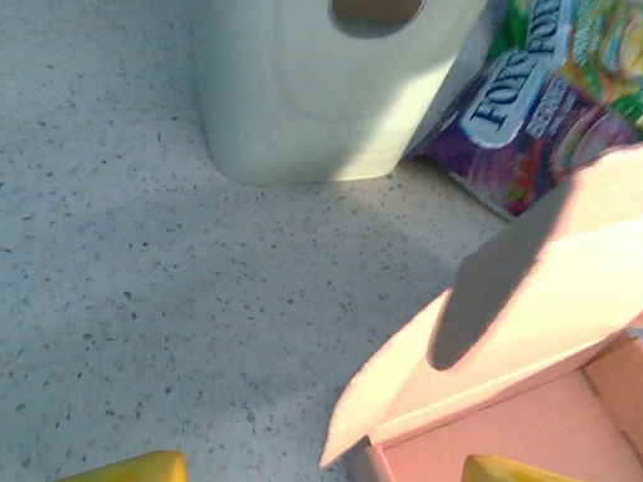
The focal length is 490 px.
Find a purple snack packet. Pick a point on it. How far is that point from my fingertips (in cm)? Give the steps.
Where the fingertips would meet: at (323, 481), depth ~ 9.3 cm
Purple snack packet: at (520, 128), depth ~ 29.4 cm
Forward = object depth - fingertip depth = 29.4 - 9.3 = 20.1 cm
Right of the fingertips ~ 12.2 cm
Down from the fingertips ~ -13.8 cm
Straight-line distance = sqrt(forward**2 + right**2 + down**2) = sqrt(20.1**2 + 12.2**2 + (-13.8)**2) = 27.3 cm
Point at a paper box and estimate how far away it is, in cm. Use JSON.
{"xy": [520, 368], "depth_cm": 21.6}
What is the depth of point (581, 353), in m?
0.24
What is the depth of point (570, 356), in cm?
23.8
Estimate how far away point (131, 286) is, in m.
0.24
